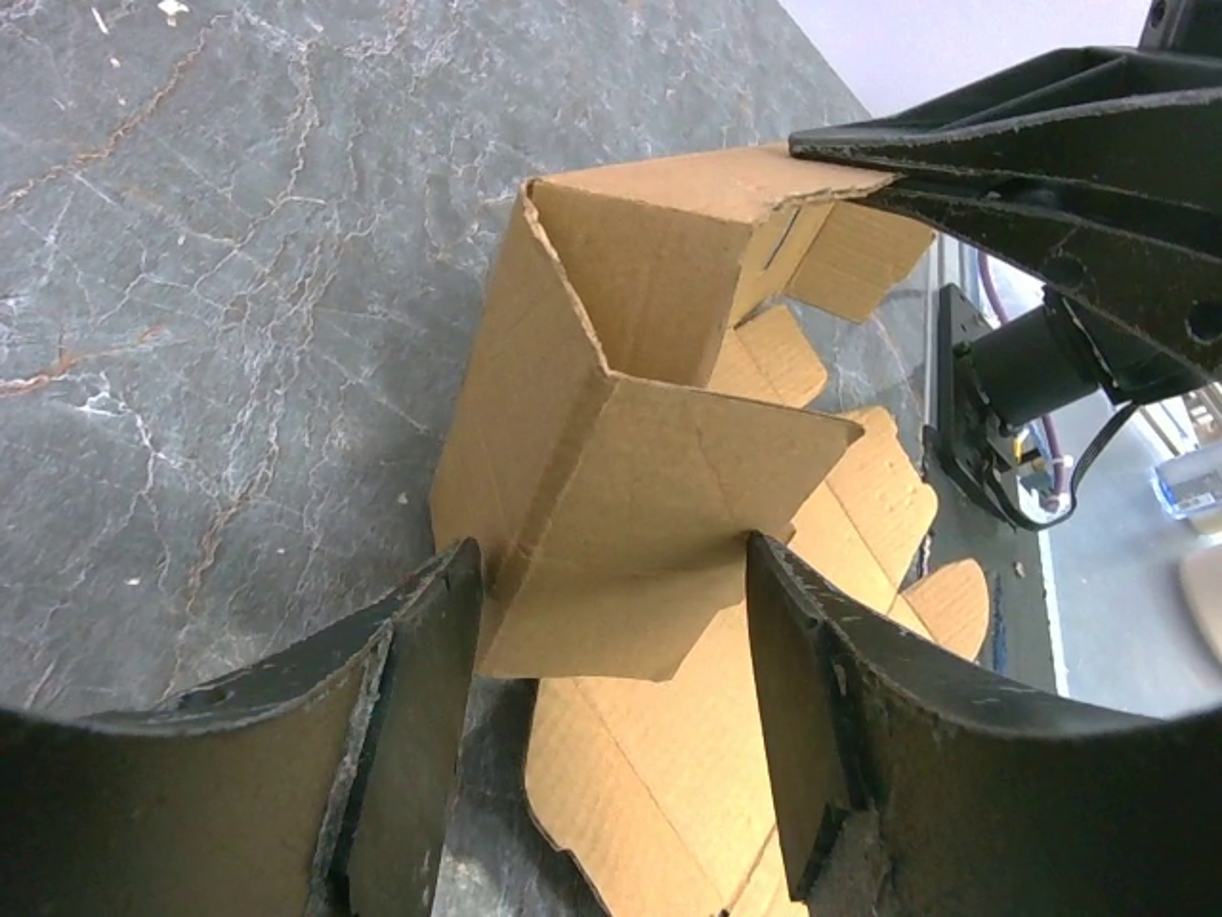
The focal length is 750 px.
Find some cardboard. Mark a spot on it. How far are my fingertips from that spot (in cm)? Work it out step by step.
Where the fingertips would meet: pixel (610, 558), depth ≈ 14.9 cm
Cardboard: pixel (608, 469), depth ≈ 12.7 cm
Forward = object depth − fingertip depth = 12.7 − 14.9 = -2.2 cm
Right of the fingertips ≈ 0.0 cm
Down from the fingertips ≈ -1.8 cm
Distance = √(forward² + right² + down²) = √((-2.2)² + 0.0² + (-1.8)²) = 2.8 cm
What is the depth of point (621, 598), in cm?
15.5
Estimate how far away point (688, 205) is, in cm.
13.3
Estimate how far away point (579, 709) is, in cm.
19.3
